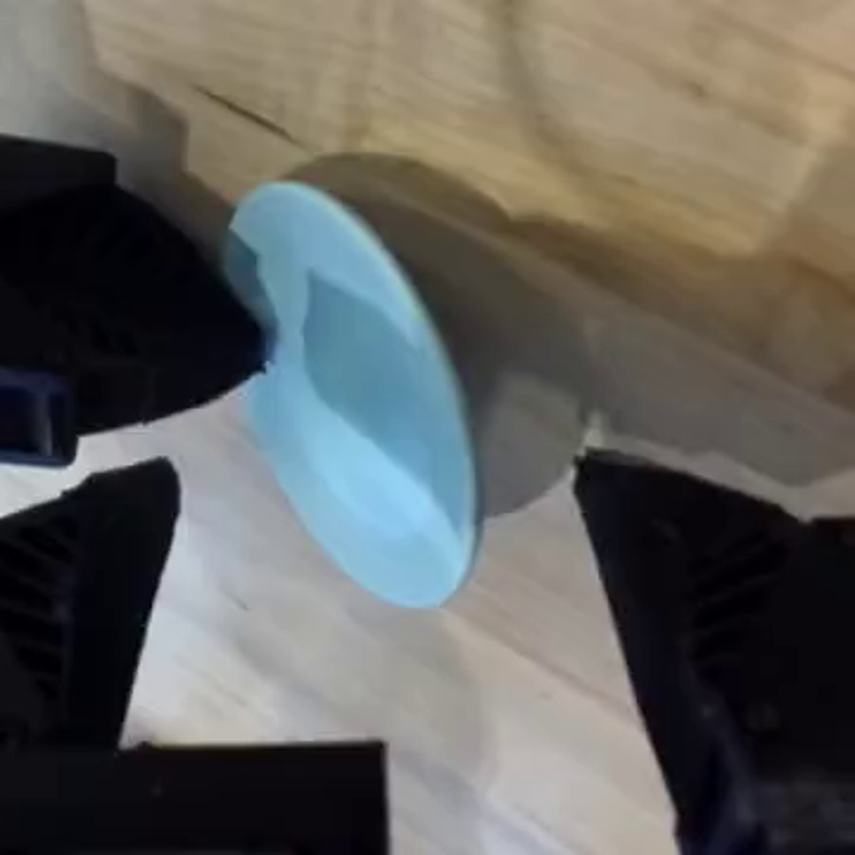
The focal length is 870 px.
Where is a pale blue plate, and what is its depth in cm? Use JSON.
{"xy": [357, 404], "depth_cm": 22.6}
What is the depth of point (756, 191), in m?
0.17
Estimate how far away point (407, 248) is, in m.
0.22
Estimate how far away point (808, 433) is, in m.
0.19
